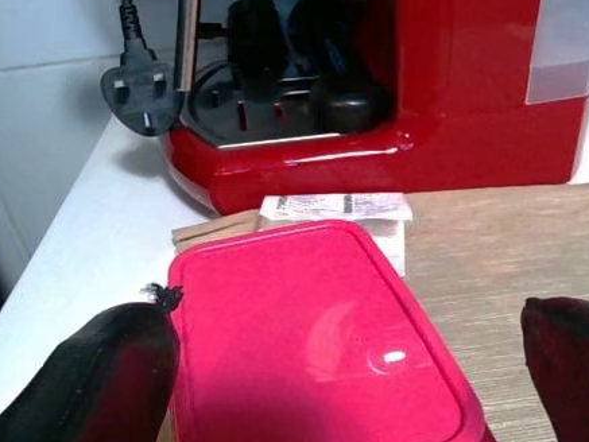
How far is pixel x=76, y=53 from me, looking through this camera? A rough figure will do. Spell it out.
Forty-seven centimetres
Estimate depth: pixel x=410, y=103. A rough figure will do. Spell it out.
Twenty-eight centimetres
From the camera's point of view, which is nearer: pixel x=23, y=116 or pixel x=179, y=61?
Pixel x=179, y=61
Estimate how far from the lens pixel x=14, y=39 is. A rough figure will do. Spell it out.
Forty-six centimetres
How far are pixel x=14, y=39 and pixel x=179, y=61 from each other? A rough figure will do. Spell it out.
Twenty-six centimetres
Tell me how far into the scene pixel x=148, y=200 sits, measured from the camera. A rough figure will do. Spell it out.
Thirty-four centimetres
Pixel x=140, y=229 and pixel x=410, y=103: distance? A rough figure will do. Spell it out.
Sixteen centimetres
how far apart pixel x=76, y=53 and pixel x=23, y=116
A rough figure will do. Spell it out.
Eight centimetres
